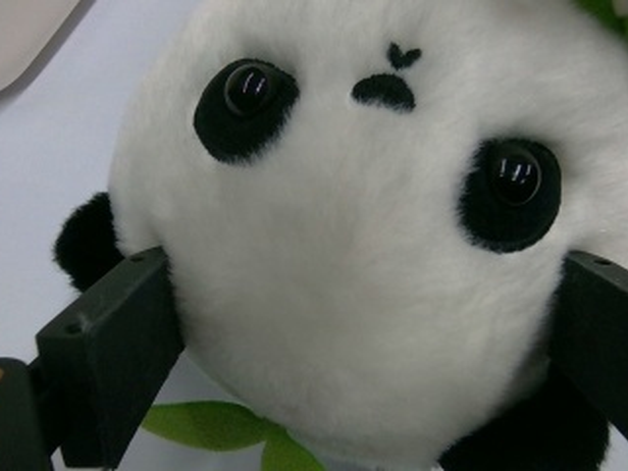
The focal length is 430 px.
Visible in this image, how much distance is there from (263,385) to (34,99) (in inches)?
6.83

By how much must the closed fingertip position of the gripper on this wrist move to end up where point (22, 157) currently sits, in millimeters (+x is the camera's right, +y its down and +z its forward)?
(-129, -38, 59)

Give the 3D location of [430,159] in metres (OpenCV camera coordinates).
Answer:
(0.018, -0.012, 0.066)

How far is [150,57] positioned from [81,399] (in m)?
0.18

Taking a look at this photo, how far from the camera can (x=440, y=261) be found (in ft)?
0.23

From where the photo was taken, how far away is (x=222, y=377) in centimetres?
8.6

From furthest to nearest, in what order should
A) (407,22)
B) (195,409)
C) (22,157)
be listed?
(22,157), (195,409), (407,22)

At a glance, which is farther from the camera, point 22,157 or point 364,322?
point 22,157

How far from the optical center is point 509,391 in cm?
7.5

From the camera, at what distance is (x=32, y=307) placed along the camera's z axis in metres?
0.15

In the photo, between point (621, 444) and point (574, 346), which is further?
point (621, 444)

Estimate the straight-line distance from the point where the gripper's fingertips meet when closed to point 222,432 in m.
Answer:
0.07

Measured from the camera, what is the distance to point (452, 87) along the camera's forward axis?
0.07m

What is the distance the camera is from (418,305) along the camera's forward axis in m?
0.07

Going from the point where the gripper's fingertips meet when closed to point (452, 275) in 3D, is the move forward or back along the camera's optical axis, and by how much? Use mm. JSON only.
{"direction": "back", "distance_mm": 43}

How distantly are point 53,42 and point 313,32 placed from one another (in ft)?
0.60

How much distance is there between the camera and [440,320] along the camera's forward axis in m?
0.07

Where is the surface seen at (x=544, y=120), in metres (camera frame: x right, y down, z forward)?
(0.043, -0.021, 0.078)

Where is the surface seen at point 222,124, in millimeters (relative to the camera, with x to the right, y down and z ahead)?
(-16, -19, 73)

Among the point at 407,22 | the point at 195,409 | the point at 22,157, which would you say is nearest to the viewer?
the point at 407,22

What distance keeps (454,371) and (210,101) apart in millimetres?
65

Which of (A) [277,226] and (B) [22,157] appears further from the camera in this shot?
(B) [22,157]

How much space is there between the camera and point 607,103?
7.9cm

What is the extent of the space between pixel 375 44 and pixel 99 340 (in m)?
0.06

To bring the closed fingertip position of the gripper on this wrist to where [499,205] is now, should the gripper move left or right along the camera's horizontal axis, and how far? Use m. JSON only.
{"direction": "right", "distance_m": 0.018}

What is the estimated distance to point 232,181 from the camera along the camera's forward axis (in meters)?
0.07

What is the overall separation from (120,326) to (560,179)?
0.08m
